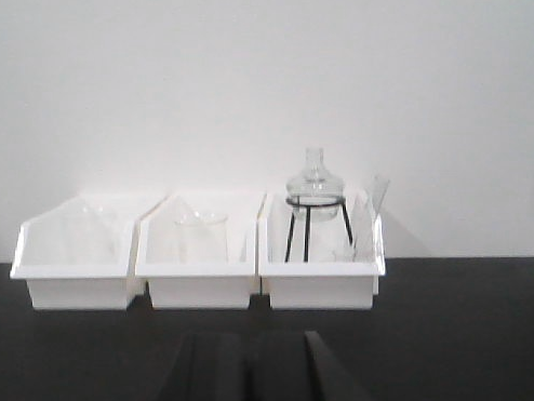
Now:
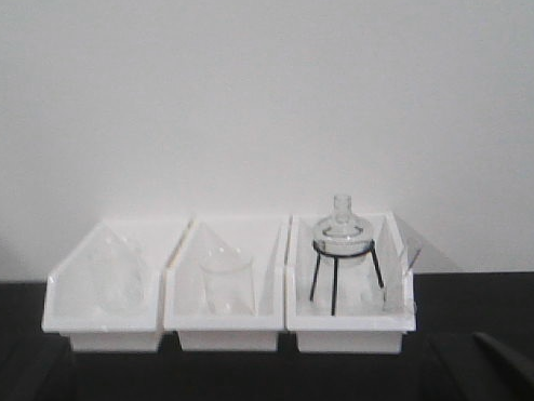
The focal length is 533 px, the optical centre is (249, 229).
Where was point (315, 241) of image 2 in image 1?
[289, 197]
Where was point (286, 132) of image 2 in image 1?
[265, 108]
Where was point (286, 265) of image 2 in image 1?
[260, 218]
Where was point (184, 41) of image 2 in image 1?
[171, 17]
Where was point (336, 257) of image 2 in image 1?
[308, 207]
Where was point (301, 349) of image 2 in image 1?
[273, 306]
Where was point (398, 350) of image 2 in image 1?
[370, 306]
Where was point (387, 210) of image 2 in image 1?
[360, 189]
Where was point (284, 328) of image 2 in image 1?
[256, 274]
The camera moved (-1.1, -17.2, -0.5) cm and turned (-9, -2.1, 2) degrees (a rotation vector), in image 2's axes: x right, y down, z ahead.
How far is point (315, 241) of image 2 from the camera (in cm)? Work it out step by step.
In image 1: (289, 197)
Lens distortion: small
With the camera's turn undone = (289, 197) rotated by (9, 2.1, -2) degrees = (307, 109)
Disparity in y = 109 - 241 = -132 px
Pixels from centre = 109 - 229 = -120 px
Depth = (focal length * move down - pixels from centre * move ahead) / disparity = (533 * (-17.2) - (-120) * (-0.5)) / (-132) = (-9167.6 - 60) / (-132) = -9227.6 / (-132) = 69.9 cm
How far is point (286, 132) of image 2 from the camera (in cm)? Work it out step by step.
In image 1: (265, 108)
Lens distortion: small
With the camera's turn undone = (265, 108) rotated by (9, 2.1, -2) degrees = (280, 15)
Disparity in y = 15 - 132 = -117 px
Pixels from centre = 15 - 229 = -214 px
Depth = (focal length * move down - pixels from centre * move ahead) / disparity = (533 * (-17.2) - (-214) * (-0.5)) / (-117) = (-9167.6 - 107) / (-117) = -9274.6 / (-117) = 79.3 cm
